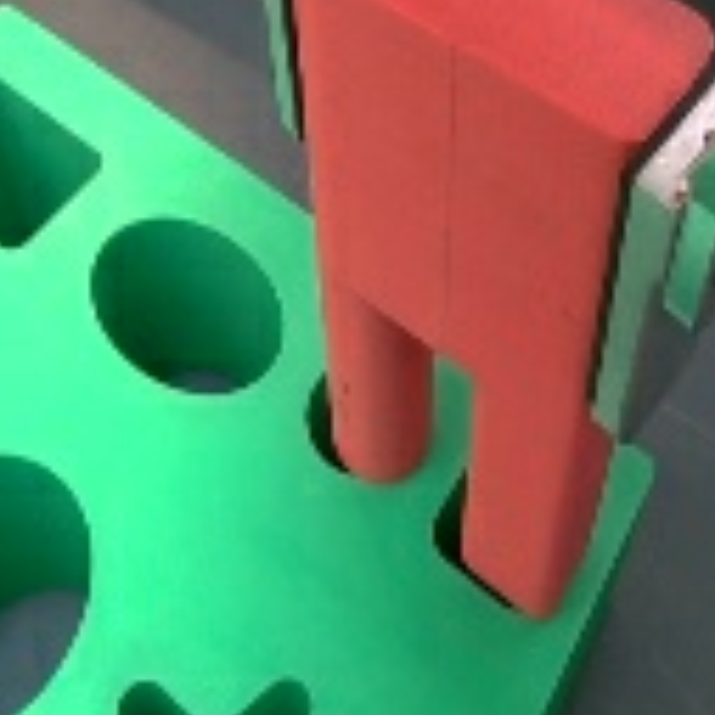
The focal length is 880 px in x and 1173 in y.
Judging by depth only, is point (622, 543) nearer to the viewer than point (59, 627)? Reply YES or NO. YES.
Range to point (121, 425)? Looks like 215 millimetres.
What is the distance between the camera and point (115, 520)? Estimated at 202 millimetres.
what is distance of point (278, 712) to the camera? 190 millimetres or so.
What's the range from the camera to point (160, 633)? Its depth is about 189 millimetres.
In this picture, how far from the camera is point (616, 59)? It's 111 millimetres away.
